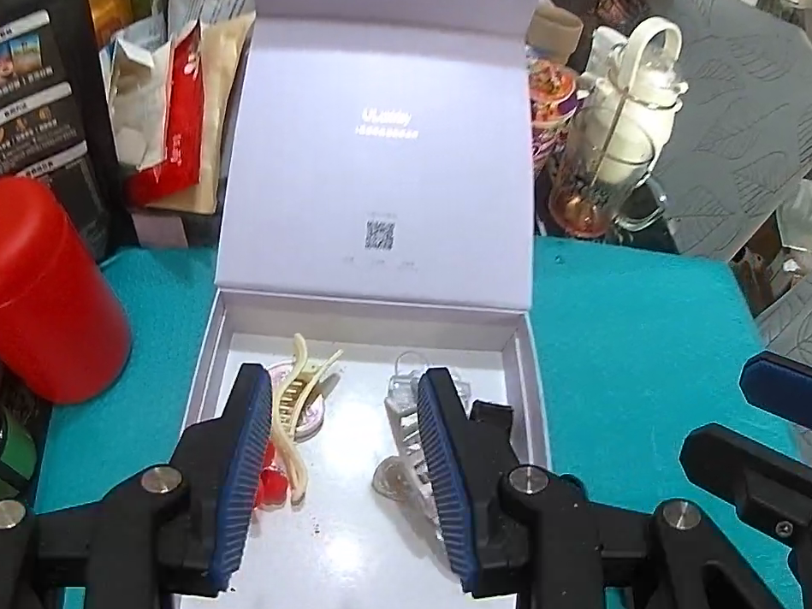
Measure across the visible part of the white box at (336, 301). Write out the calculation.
Actual size ~ 21.9 cm
Edges: (217, 293), (526, 315)
Size in pixels = sqrt((526 - 217)**2 + (315 - 293)**2) = 310 px
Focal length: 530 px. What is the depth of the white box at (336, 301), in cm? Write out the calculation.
Depth = focal length * actual size / size in pixels = 530 * 21.9 / 310 = 37.4 cm
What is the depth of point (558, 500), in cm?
7.0
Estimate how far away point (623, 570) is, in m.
0.06
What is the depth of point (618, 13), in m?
1.98
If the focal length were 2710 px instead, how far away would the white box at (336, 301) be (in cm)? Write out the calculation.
Depth = focal length * actual size / size in pixels = 2710 * 21.9 / 310 = 191.4 cm
